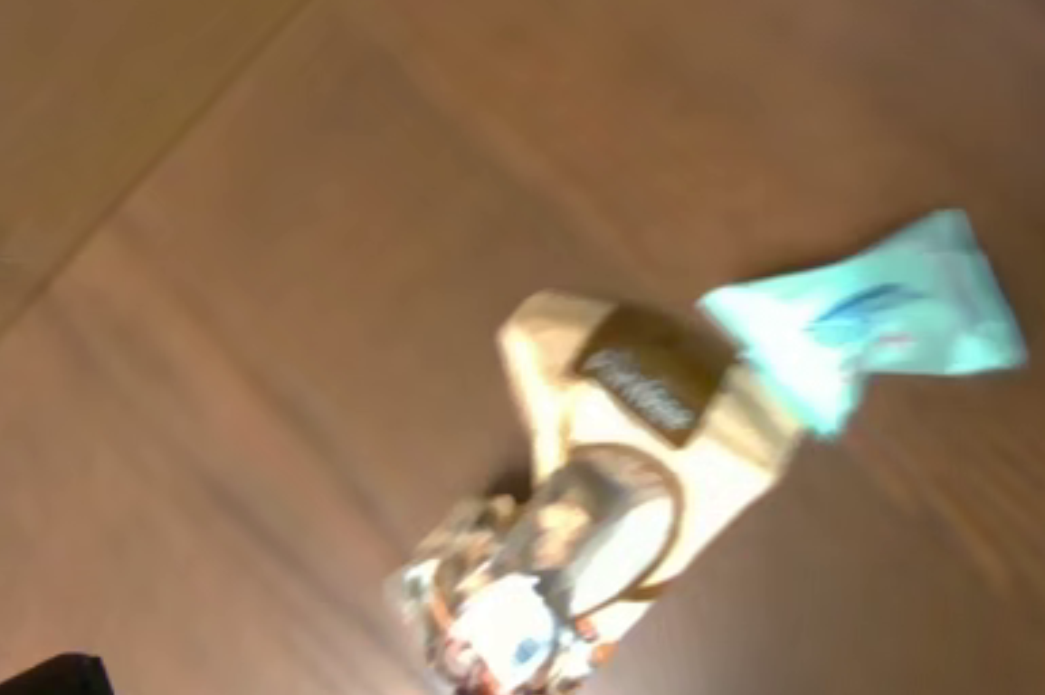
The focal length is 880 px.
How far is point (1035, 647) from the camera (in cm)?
40.6
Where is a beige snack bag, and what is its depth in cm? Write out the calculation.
Location: (669, 435)
Endpoints: (421, 637), (702, 335)
Span in pixels = √((702 − 421)² + (637 − 335)²) = 413 px
Real span ≈ 20.5 cm
Distance from the camera = focal length × real span / span in pixels = 880 × 20.5 / 413 = 43.7 cm
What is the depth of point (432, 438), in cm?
48.0
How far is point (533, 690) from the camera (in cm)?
43.1
